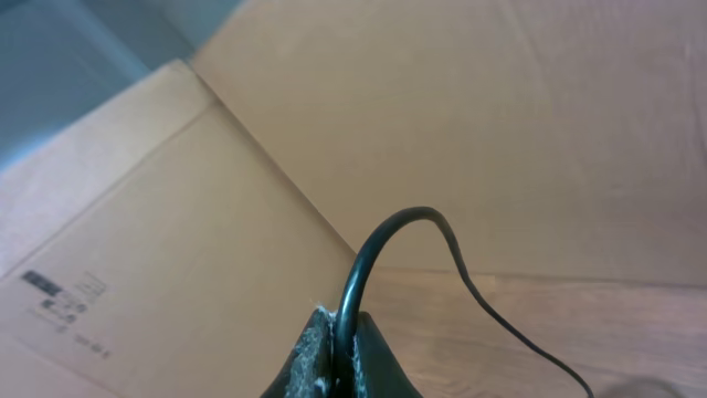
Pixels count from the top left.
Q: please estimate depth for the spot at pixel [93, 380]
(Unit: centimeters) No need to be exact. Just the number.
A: 73
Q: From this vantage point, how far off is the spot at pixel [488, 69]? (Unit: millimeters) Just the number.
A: 485
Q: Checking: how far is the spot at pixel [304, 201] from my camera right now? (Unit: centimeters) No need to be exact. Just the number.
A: 113
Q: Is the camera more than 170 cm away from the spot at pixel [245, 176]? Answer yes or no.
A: No
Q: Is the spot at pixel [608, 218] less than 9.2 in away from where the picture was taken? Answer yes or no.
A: No
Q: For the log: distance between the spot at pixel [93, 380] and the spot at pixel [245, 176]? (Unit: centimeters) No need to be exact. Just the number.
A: 57
